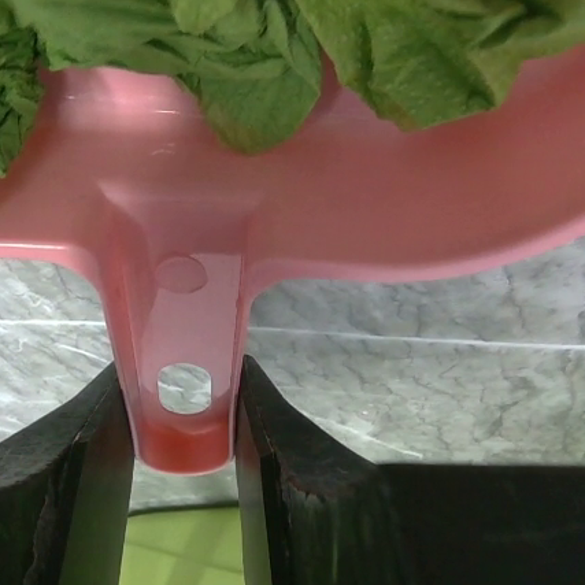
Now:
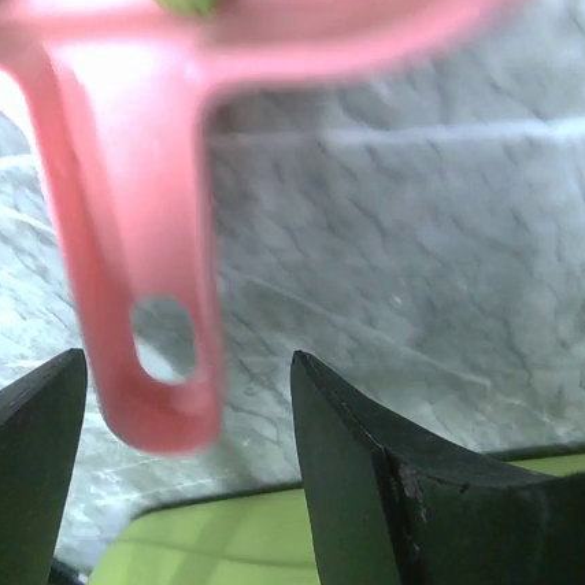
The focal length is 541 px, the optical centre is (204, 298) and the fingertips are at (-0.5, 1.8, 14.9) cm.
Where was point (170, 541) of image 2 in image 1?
[162, 546]
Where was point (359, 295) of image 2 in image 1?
[337, 408]
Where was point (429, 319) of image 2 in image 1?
[385, 423]
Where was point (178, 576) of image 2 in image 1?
[172, 579]
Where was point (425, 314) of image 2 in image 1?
[383, 420]
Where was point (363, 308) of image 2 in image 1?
[339, 415]
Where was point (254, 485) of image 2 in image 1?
[228, 500]
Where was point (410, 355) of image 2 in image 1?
[368, 440]
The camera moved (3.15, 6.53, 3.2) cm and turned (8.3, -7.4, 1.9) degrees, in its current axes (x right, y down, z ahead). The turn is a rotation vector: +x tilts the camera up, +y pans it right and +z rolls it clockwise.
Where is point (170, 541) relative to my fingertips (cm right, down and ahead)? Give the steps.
Match in image 1: (162, 546)
Lens distortion: small
Corrected for the turn = (162, 546) rotated by (-8.3, 7.4, -1.9) degrees = (242, 648)
Disparity in y = 648 − 541 = 107 px
Pixels from centre = 648 − 298 = 350 px
Depth = (focal length × move down − pixels from centre × move ahead) ÷ disparity = (541 × 6.53 − 350 × 3.2) ÷ 107 = (3532.73 − 1120) ÷ 107 = 2412.73 ÷ 107 = 22.5 cm
Right of the camera = (x − centre x) × depth ÷ focal length = (170 − 204) × 22.5 ÷ 541 = -1.4 cm
Down from the camera = (y − centre y) × depth ÷ focal length = (541 − 298) × 22.5 ÷ 541 = 10.1 cm
From the fingertips = (right, down, depth) − fingertips = (-1.4, 10.1, 22.5) − (-0.5, 1.8, 14.9) = (-0.9, 8.3, 7.6) cm
Between the fingers? no
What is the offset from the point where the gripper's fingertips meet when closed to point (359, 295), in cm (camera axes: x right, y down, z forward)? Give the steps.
Match in image 1: (337, 408)
Lens distortion: small
Corrected for the turn = (337, 408) rotated by (-8.3, 7.4, -1.9) degrees = (427, 493)
Disparity in y = 493 − 295 = 198 px
Pixels from centre = 493 − 298 = 195 px
Depth = (focal length × move down − pixels from centre × move ahead) ÷ disparity = (541 × 6.53 − 195 × 3.2) ÷ 198 = (3532.73 − 624) ÷ 198 = 2908.73 ÷ 198 = 14.7 cm
Right of the camera = (x − centre x) × depth ÷ focal length = (359 − 204) × 14.7 ÷ 541 = 4.2 cm
Down from the camera = (y − centre y) × depth ÷ focal length = (295 − 298) × 14.7 ÷ 541 = -0.1 cm
From the fingertips = (right, down, depth) − fingertips = (4.2, -0.1, 14.7) − (-0.5, 1.8, 14.9) = (4.7, -1.9, -0.2) cm
Between the fingers? maybe
